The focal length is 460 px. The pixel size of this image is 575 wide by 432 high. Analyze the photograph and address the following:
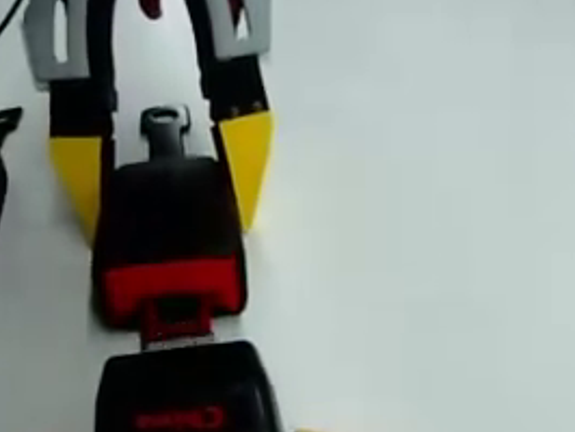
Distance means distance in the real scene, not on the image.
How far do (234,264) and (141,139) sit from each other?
128mm

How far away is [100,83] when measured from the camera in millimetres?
153

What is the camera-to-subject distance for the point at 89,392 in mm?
130

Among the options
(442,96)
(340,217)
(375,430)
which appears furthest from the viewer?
(442,96)

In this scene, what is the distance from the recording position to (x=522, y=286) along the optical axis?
0.177 meters

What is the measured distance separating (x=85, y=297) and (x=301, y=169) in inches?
4.70

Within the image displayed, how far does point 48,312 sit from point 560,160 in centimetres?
29.5

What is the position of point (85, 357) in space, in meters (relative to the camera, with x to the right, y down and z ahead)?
(-0.068, 0.049, 0.140)

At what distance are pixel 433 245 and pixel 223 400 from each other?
120 mm

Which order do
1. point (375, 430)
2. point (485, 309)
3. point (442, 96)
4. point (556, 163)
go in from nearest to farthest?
point (375, 430) < point (485, 309) < point (556, 163) < point (442, 96)

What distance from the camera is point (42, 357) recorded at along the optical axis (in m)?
0.137

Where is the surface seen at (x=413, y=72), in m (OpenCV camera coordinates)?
(0.099, -0.107, 0.325)

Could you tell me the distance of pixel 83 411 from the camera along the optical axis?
0.411ft

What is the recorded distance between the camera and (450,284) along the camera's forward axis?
176 millimetres

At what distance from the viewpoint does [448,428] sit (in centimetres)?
13.1

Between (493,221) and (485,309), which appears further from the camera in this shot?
(493,221)

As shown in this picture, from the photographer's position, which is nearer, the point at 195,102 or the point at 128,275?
the point at 128,275

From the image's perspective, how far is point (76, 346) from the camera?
0.143m

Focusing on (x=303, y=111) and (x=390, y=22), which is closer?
(x=303, y=111)

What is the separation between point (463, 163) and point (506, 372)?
0.126 m

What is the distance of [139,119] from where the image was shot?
0.841 feet

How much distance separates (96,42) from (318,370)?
14.2 centimetres

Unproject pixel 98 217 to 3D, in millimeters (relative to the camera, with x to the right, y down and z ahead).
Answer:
(-69, 0, 157)
